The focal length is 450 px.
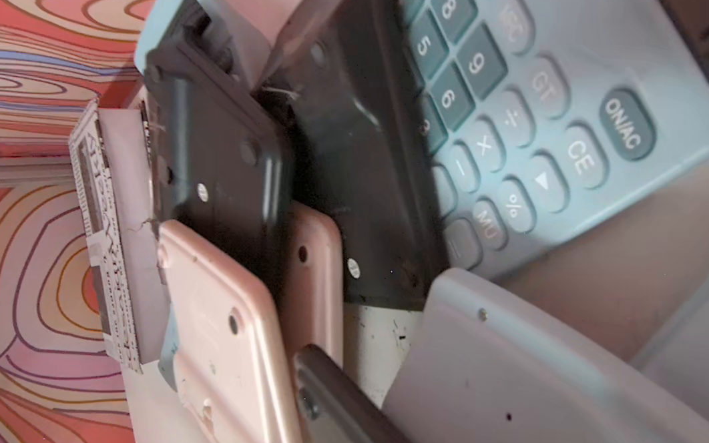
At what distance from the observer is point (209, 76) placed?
0.779 ft

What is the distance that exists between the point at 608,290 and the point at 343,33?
127mm

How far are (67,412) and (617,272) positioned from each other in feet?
2.84

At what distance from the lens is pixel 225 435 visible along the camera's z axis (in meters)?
0.24

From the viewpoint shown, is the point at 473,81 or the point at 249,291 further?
the point at 249,291

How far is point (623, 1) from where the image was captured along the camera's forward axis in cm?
9.9

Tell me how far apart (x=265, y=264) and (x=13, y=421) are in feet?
2.39

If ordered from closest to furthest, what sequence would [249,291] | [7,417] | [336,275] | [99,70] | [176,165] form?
[249,291]
[336,275]
[176,165]
[99,70]
[7,417]

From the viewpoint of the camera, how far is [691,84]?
9.0 cm

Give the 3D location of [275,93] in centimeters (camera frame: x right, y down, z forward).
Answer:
(-3.4, -5.4, 21.4)

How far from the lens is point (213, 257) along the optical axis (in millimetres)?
223

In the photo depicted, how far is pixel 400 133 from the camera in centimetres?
16.8

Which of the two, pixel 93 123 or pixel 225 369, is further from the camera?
pixel 93 123

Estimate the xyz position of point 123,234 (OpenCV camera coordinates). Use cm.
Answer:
(-21.8, 1.3, 48.5)

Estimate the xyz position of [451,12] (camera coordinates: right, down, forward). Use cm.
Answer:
(3.4, -6.7, 15.1)

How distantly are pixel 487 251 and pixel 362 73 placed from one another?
0.08 meters

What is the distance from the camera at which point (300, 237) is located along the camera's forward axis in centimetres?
22.4

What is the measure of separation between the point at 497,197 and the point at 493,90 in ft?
0.11

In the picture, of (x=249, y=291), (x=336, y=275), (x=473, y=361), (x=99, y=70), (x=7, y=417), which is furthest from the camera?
(x=7, y=417)

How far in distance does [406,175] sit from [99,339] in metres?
0.80

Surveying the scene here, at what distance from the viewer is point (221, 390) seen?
24.9 centimetres

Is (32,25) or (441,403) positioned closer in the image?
(441,403)

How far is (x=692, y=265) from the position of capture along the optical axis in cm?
11.8
